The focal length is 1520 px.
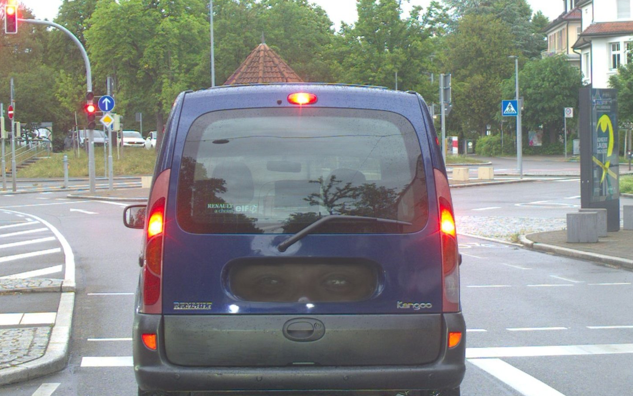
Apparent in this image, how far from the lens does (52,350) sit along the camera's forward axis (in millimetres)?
10852

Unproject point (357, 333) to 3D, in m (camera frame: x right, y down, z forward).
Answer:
(0.19, 0.62, 7.05)

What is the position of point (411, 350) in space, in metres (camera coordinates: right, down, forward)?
(0.44, 0.70, 7.02)

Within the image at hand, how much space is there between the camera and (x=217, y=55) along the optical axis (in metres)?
79.7

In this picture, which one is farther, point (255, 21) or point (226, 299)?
point (255, 21)

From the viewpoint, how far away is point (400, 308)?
7071 mm

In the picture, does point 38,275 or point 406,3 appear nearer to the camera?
point 38,275

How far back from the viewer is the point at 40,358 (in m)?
10.4

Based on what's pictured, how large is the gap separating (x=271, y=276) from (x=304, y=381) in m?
0.50

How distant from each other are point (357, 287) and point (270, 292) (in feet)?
1.32

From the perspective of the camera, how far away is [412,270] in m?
7.09

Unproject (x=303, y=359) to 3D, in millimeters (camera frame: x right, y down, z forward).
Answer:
(-61, 738, 6987)

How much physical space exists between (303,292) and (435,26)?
2846 inches

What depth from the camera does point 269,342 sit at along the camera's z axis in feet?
23.0

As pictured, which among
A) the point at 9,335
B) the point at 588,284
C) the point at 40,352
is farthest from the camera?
the point at 588,284

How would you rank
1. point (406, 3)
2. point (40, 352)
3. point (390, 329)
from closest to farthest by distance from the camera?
point (390, 329) < point (40, 352) < point (406, 3)

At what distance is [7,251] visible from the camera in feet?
82.2

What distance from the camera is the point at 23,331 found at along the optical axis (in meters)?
12.4

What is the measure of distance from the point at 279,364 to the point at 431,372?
0.73 metres

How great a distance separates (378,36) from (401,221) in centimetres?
7169

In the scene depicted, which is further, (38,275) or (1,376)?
(38,275)

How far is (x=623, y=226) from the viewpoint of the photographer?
86.4 feet

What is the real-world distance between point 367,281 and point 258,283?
0.52 m
